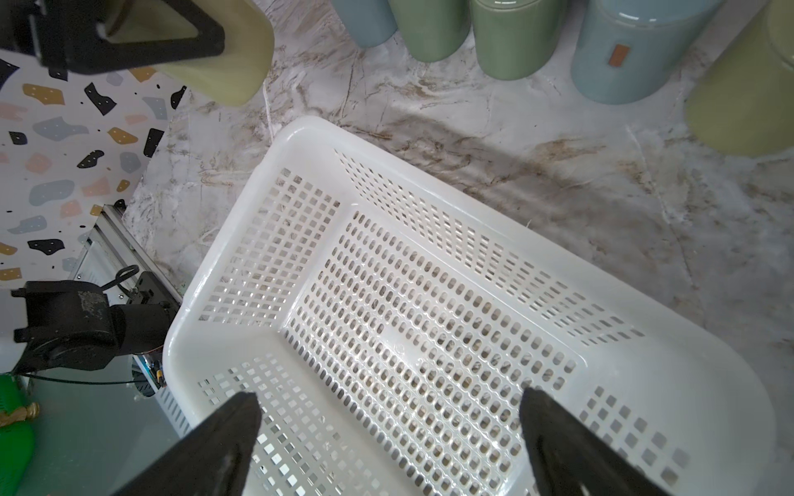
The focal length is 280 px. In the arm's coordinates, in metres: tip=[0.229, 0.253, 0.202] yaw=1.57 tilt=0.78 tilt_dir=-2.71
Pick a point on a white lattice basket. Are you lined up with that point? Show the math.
White lattice basket: pixel (301, 129)
Where the gripper would land if it went straight down: (467, 349)
Gap right in the image ~ -0.119 m
Gap up in the image ~ 0.177 m
Image right, in the arm's axes = (cos(yaw), sin(yaw)) = (cos(1.57), sin(1.57)) = (0.001, 1.000)
Image up, in the arm's axes = (-sin(yaw), cos(yaw)) = (-1.000, 0.001)
Move = gap right * image right + gap up * image up = -0.119 * (0.001, 1.000) + 0.177 * (-1.000, 0.001) = (-0.177, -0.119) m
Goal = tip + move = (0.229, 0.253) + (-0.177, -0.119) = (0.052, 0.134) m
Length of the move = sqrt((-0.177)**2 + (-0.119)**2) = 0.213 m
Lined up (within 0.02 m)? 0.213 >= 0.02, so no
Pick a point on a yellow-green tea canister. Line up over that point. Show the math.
Yellow-green tea canister: pixel (245, 62)
Where the gripper would land if it went straight down: (467, 349)
Gap right in the image ~ -0.127 m
Gap up in the image ~ 0.197 m
Image right, in the arm's axes = (cos(yaw), sin(yaw)) = (cos(1.57), sin(1.57)) = (0.001, 1.000)
Image up, in the arm's axes = (-sin(yaw), cos(yaw)) = (-1.000, 0.001)
Move = gap right * image right + gap up * image up = -0.127 * (0.001, 1.000) + 0.197 * (-1.000, 0.001) = (-0.197, -0.127) m
Goal = tip + move = (0.229, 0.253) + (-0.197, -0.127) = (0.032, 0.126) m
Length of the move = sqrt((-0.197)**2 + (-0.127)**2) = 0.234 m
Lined up to begin with (within 0.02 m)? 0.234 >= 0.02, so no
